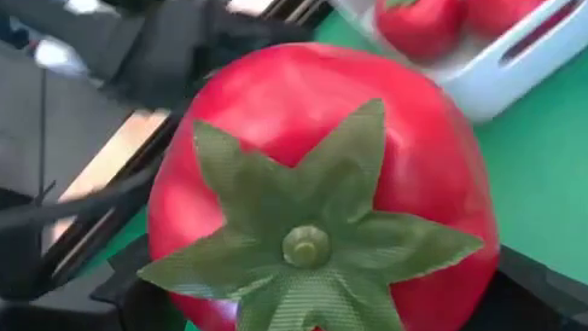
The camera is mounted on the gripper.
Input: What's the distance to the red tomato at 316,215 from the camera position in centimeters?
Output: 6.5 centimeters
Input: Need depth of the point at 338,160 from the camera. [centimeters]
Output: 6.4 centimeters
Input: does the point at 186,266 exceed 3 centimeters in distance from the camera
True or false?
Output: true
Input: What is the distance between the camera and the point at 446,129 in centimeters?
Output: 7.2 centimeters
Input: Distance from camera to the point at 28,80: does it exceed 200 centimeters? True or false?
Output: true
Input: Range to the point at 285,221 in centimeters?
Output: 6.5 centimeters
Input: I want to know how far the point at 164,106 is from the camera. [centimeters]
Output: 20.3 centimeters
